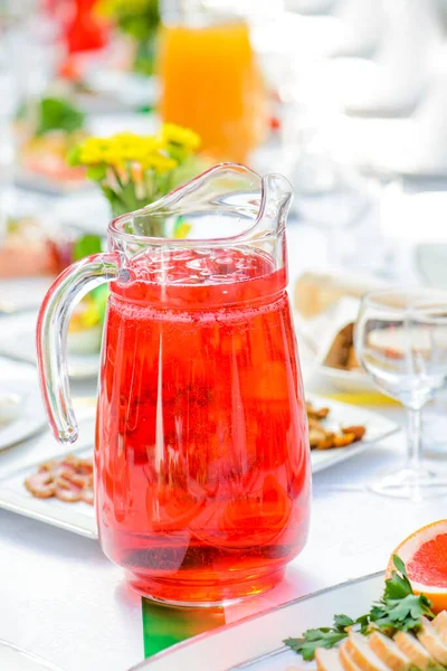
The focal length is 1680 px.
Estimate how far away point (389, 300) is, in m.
1.194
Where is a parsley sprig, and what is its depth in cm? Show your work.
Location: (378, 616)
Edge pixels: (294, 650), (422, 594)
Size in the image = sqrt((422 - 294)**2 + (650 - 594)**2) = 140 px
True size ~ 7.2 cm
Depth = focal length * true size / size in the image = 1680 * 7.2 / 140 = 86.4 cm
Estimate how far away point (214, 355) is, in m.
0.921
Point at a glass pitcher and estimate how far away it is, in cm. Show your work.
Location: (195, 393)
Edge pixels: (188, 185), (198, 604)
Size in the image = sqrt((198 - 188)**2 + (604 - 185)**2) = 419 px
True size ~ 23.3 cm
Depth = focal length * true size / size in the image = 1680 * 23.3 / 419 = 93.4 cm
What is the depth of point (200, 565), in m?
0.929
